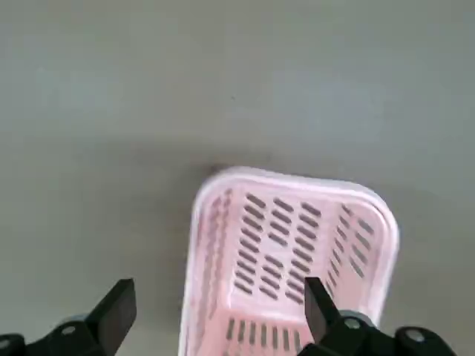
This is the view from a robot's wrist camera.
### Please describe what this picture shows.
The picture shows a pale pink plastic basket with slotted openings resting on a plain grey surface, with two black gripper fingers visible at the bottom edge.

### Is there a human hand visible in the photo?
No, there is no human hand visible in the photo.

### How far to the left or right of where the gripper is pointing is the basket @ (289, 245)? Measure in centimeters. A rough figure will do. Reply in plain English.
Laterally, the basket @ (289, 245) lies away from the gripper tips by 9 cm right.

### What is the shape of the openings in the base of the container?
The openings are elongated slots with rounded ends.

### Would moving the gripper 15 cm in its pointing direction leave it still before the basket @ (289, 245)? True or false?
True

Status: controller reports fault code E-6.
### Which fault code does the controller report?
The controller reports fault code E-6.

